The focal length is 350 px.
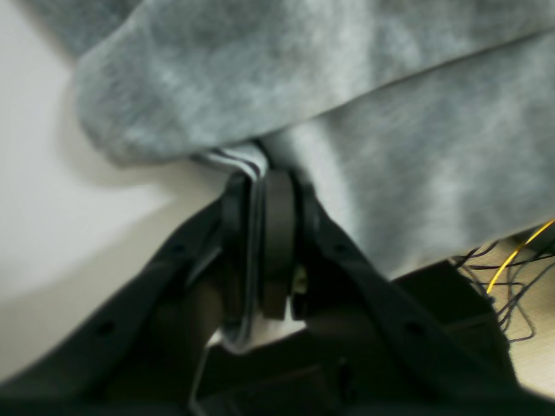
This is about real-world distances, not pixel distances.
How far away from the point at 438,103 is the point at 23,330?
0.661 ft

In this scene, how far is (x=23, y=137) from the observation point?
0.399 ft

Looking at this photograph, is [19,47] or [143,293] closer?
[143,293]

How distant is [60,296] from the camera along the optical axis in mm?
147

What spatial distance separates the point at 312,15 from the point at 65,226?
118mm

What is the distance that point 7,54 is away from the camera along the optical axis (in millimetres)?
111

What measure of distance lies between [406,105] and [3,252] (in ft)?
0.556

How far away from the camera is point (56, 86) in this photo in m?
0.114

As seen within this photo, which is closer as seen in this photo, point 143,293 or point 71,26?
point 143,293

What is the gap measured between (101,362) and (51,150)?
99 mm

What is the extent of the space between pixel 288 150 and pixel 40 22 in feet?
0.290

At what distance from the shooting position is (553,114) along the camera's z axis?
0.424ft

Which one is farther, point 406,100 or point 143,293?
point 406,100

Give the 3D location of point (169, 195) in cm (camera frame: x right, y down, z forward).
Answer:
(-4.0, -0.5, 12.5)

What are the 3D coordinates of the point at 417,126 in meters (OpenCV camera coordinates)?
(0.046, -0.027, 0.116)

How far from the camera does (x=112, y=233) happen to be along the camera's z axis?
133mm

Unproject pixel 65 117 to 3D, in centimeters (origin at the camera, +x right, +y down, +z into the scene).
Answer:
(-7.4, -3.1, 11.7)

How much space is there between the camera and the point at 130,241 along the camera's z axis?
0.438ft

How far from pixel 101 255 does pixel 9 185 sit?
43 mm

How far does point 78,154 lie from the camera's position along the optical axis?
122 millimetres

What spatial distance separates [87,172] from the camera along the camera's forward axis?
124 mm
